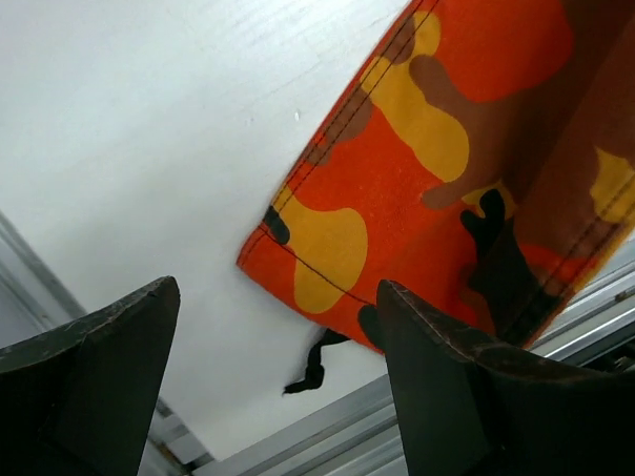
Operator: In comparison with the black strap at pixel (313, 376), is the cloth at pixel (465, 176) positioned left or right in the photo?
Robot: right
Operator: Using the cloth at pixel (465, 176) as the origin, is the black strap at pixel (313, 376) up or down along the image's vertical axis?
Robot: down
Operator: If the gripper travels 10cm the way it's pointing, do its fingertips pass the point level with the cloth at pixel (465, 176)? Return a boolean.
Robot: true
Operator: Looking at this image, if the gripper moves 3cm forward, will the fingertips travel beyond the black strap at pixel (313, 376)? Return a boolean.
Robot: true
